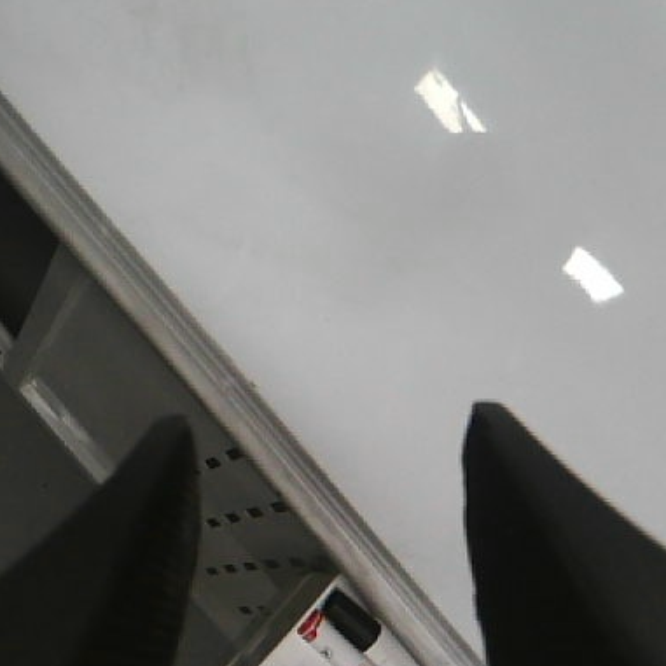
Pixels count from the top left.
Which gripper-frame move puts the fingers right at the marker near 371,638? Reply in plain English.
To get to the marker near 371,638: 2.1 cm to the right, 29.3 cm down and 26.1 cm forward.

